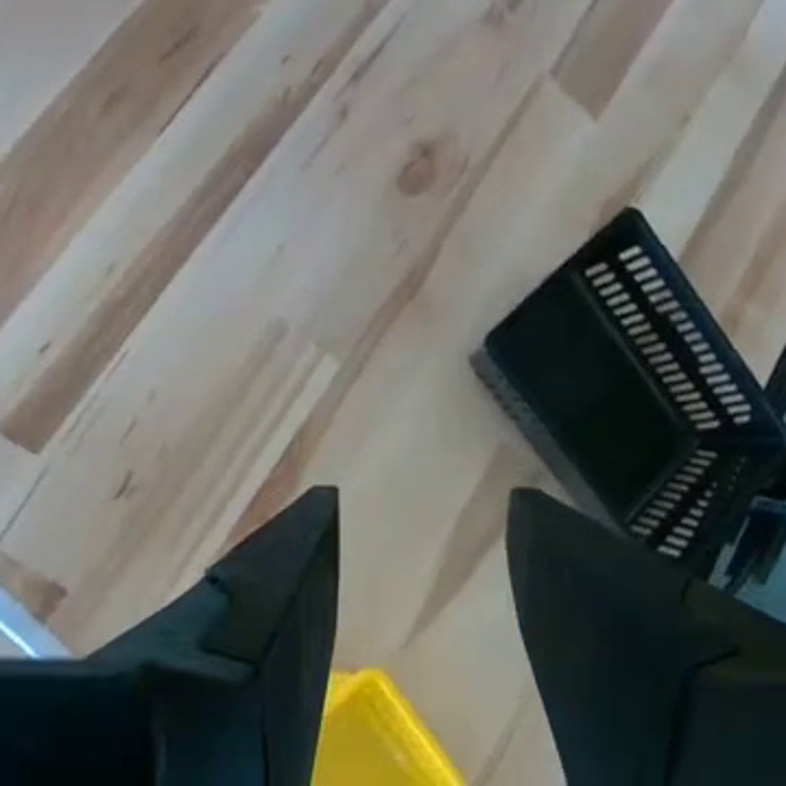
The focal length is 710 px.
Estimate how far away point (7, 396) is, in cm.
30.5
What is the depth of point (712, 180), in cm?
43.5
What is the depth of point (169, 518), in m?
0.324
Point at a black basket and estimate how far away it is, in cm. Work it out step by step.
Pixel: (616, 374)
Opposite edges: (548, 281), (740, 527)
Apparent span = sqrt((740 - 548)**2 + (527 - 281)**2) = 312 px
True span ~ 16.6 cm
Distance from the camera = focal length * true span / apparent span = 710 * 16.6 / 312 = 37.8 cm
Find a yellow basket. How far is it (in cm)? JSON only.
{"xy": [378, 749], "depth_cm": 32.5}
